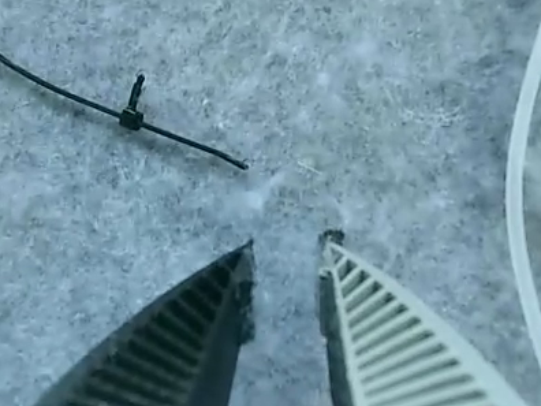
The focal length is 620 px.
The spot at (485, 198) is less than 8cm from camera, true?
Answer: No.
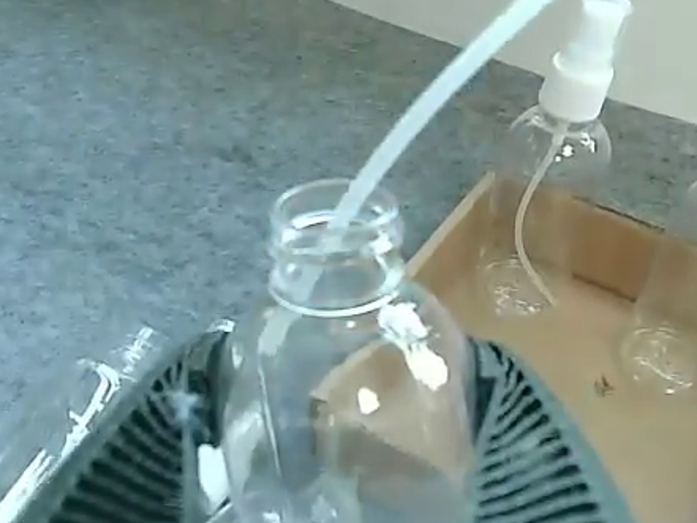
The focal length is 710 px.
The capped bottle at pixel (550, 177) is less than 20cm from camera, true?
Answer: No.
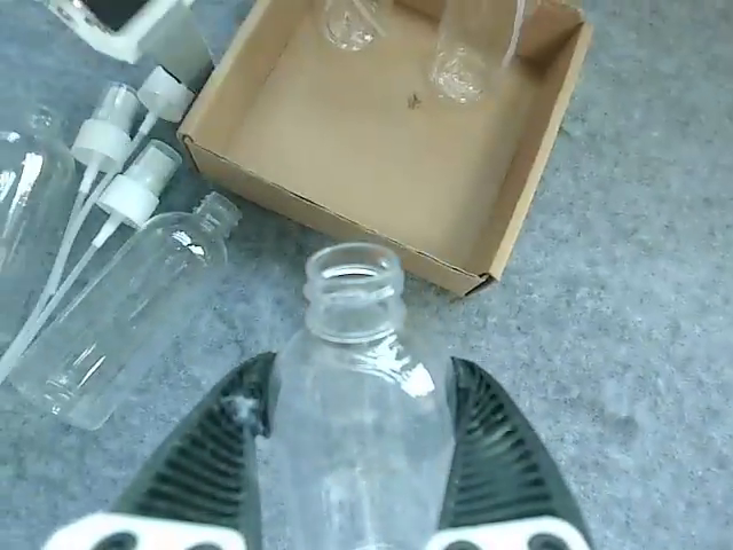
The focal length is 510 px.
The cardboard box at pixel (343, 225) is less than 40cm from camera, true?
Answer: Yes.
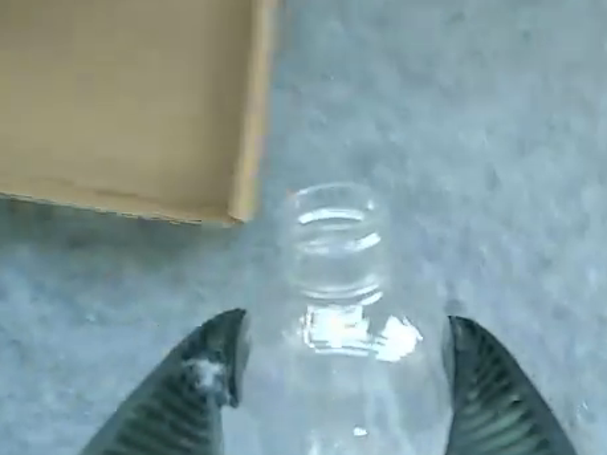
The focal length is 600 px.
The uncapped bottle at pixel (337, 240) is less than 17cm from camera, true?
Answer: No.
